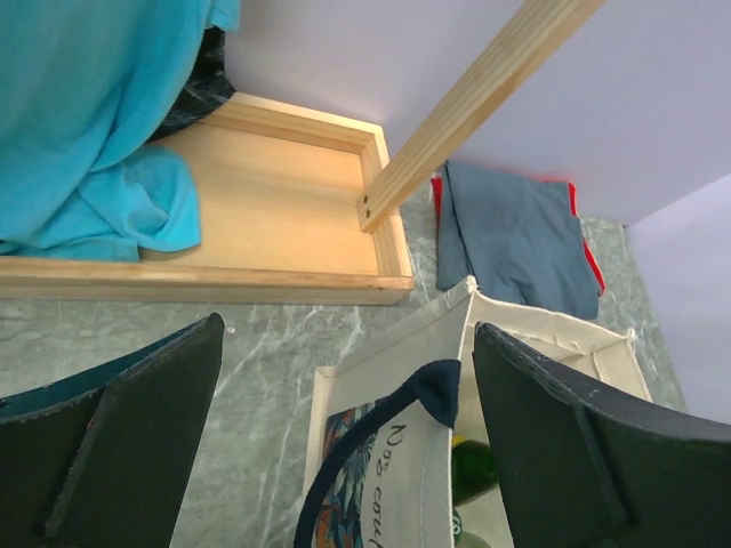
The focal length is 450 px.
Taking the wooden tray at (282, 171) as the reference, is the green bottle at (473, 465) closer or farther from the camera's point of view?
Closer
As seen in the picture, which way should the gripper move horizontally to close the gap between itself and the green bottle at (473, 465)?
Right
When the green bottle at (473, 465) is moved to the wooden tray at (282, 171), does it go right or left in the photo?
Left
Along the camera's axes, how far is it from the canvas bag at (369, 508) to the wooden tray at (282, 171) in each of left/right, up/down and forward/back? (in mm)
Left 104 millimetres; up 274 millimetres; forward 275 millimetres
Considering only the image's vertical axis, to reach the wooden tray at (282, 171), which way does the green bottle at (473, 465) need to move?
Up
